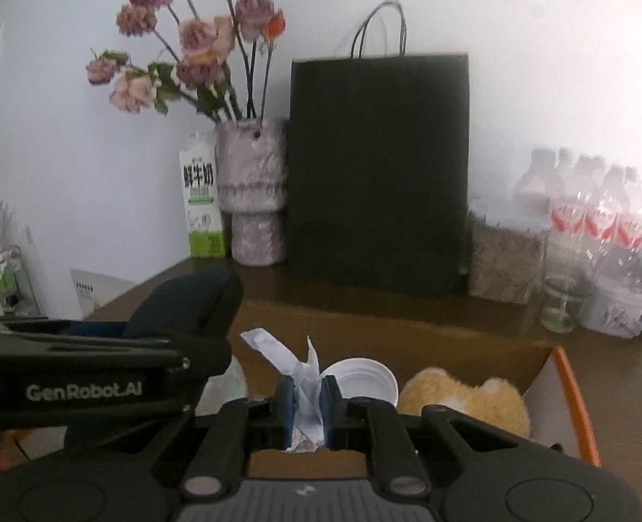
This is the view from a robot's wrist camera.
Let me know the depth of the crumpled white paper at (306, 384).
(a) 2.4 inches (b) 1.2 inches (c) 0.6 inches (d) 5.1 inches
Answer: d
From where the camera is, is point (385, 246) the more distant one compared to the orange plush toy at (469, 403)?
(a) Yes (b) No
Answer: a
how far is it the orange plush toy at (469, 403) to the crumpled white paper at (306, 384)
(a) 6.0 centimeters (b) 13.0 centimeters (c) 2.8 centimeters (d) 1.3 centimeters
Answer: b
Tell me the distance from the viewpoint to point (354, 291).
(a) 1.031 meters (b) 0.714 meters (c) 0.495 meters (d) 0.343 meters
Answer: c
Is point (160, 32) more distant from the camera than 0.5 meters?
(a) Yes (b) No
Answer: a
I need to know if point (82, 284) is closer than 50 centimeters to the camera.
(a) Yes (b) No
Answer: b
